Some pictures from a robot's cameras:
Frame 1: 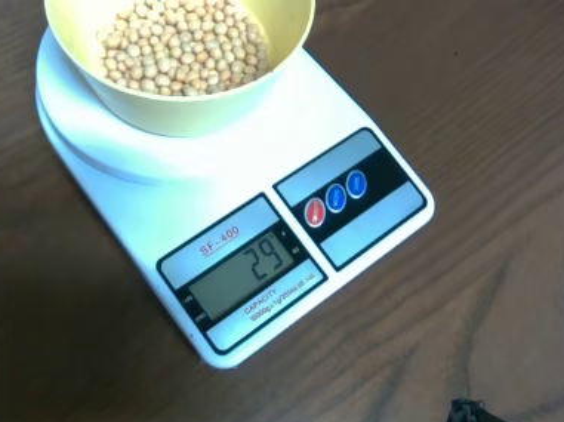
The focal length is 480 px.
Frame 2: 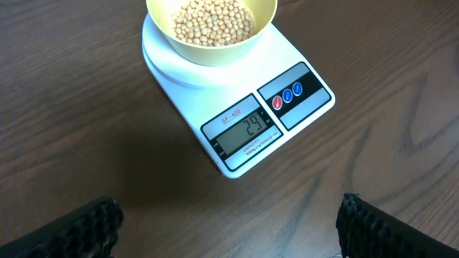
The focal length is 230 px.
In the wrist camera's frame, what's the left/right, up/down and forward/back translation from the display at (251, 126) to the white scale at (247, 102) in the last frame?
Left 3 millimetres, up 25 millimetres, forward 6 millimetres
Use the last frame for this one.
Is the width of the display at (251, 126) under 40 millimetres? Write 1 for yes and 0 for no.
1
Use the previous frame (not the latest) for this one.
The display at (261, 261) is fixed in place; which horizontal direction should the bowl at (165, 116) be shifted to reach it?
Right
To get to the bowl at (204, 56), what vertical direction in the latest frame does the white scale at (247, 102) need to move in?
Up
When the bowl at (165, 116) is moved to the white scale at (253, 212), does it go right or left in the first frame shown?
Right
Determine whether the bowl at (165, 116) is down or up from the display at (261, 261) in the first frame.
Up
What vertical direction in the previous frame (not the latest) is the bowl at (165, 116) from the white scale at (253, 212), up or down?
Up
